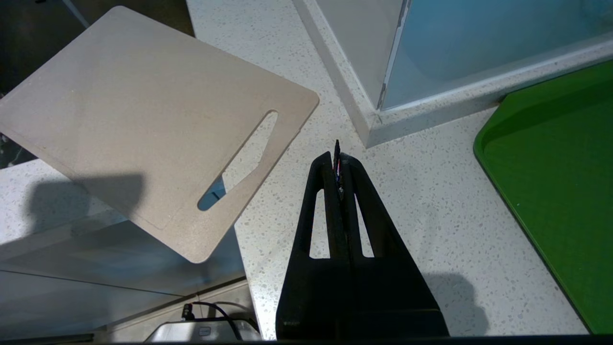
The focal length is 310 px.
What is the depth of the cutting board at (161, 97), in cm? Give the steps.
True span ~ 24.5 cm
Opposite edges: (95, 195), (200, 42)
Span in the image = sqrt((200 - 95)**2 + (195 - 42)**2) = 186 px
Depth = focal length * true span / span in the image = 310 * 24.5 / 186 = 40.8 cm
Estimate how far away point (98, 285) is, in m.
0.62
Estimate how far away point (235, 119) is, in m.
0.38
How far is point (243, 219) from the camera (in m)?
0.34
